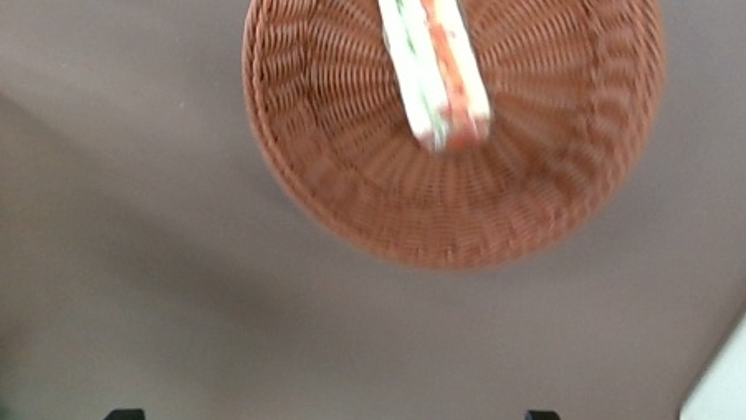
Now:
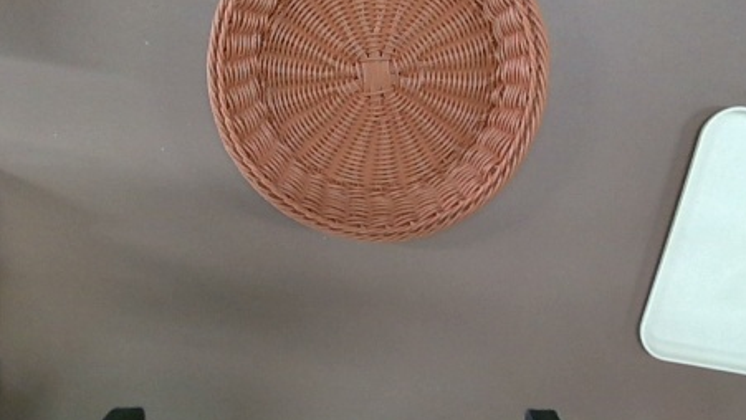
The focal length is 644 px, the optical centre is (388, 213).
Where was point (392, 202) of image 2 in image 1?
[432, 222]
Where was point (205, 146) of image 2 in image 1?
[231, 112]
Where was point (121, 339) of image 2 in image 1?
[106, 301]
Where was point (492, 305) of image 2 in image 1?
[519, 351]
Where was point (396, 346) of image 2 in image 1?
[403, 371]
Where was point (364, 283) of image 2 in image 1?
[382, 298]
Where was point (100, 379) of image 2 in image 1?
[77, 336]
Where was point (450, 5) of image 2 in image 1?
[552, 5]
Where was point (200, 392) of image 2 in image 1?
[182, 373]
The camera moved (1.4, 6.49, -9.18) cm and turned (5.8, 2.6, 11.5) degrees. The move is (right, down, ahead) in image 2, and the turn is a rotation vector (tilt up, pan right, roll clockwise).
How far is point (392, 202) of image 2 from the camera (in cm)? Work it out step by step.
In image 1: (432, 222)
Lens distortion: small
Corrected for the turn = (432, 222) rotated by (-5.8, -2.6, -11.5) degrees = (411, 281)
Parallax in y = 281 - 202 = 79 px
Pixels from centre = 281 - 213 = 68 px
Depth = (focal length · move down - pixels from centre · move ahead) / parallax = (644 · 6.49 - 68 · (-9.18)) / 79 = (4179.56 - (-624.24)) / 79 = 4803.8 / 79 = 60.8 cm
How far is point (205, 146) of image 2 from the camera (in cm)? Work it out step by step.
In image 1: (231, 112)
Lens distortion: small
Corrected for the turn = (231, 112) rotated by (-5.8, -2.6, -11.5) degrees = (191, 213)
Parallax in y = 213 - 146 = 67 px
Pixels from centre = 213 - 213 = 0 px
Depth = (focal length · move down - pixels from centre · move ahead) / parallax = (644 · 6.49 - 0 · (-9.18)) / 67 = (4179.56 - 0) / 67 = 4179.56 / 67 = 62.4 cm
